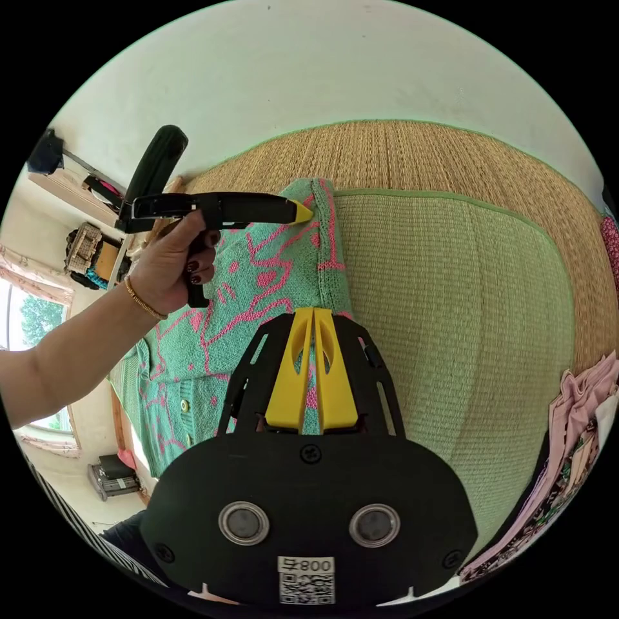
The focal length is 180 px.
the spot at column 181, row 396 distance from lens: 30.0 centimeters.
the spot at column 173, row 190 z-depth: 53.4 centimeters.
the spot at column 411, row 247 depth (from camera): 22.3 centimeters.
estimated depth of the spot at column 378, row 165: 26.6 centimeters.
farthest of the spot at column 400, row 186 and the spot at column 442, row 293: The spot at column 400, row 186.
